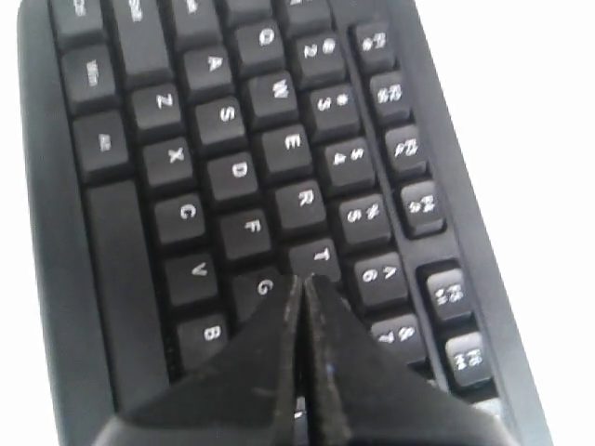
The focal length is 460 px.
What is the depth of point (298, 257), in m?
0.14
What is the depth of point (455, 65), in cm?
17.8
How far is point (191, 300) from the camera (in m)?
0.14
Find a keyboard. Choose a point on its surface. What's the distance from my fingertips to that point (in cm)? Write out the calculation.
Where the fingertips would meet: pixel (303, 333), depth: about 12.0 cm
Keyboard: pixel (233, 177), depth: about 14.6 cm
Ahead = object depth - fingertip depth = 14.6 - 12.0 = 2.6 cm
Right of the fingertips: about -2.2 cm
Down from the fingertips: about -4.3 cm
Distance = sqrt(ahead^2 + right^2 + down^2) = sqrt(2.6^2 + (-2.2)^2 + (-4.3)^2) = 5.5 cm
